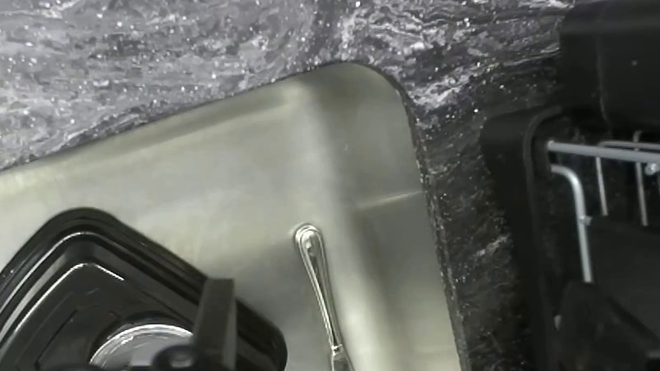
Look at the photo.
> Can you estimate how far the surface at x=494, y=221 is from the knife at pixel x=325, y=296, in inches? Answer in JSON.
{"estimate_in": 7.1}
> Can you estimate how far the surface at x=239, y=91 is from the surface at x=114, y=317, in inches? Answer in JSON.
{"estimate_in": 7.5}
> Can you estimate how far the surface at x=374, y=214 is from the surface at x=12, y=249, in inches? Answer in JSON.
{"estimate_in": 9.8}
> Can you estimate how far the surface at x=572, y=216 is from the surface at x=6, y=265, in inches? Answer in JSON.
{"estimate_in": 13.7}
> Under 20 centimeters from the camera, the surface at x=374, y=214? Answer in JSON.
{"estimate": false}
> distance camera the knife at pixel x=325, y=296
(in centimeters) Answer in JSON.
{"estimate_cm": 48.9}
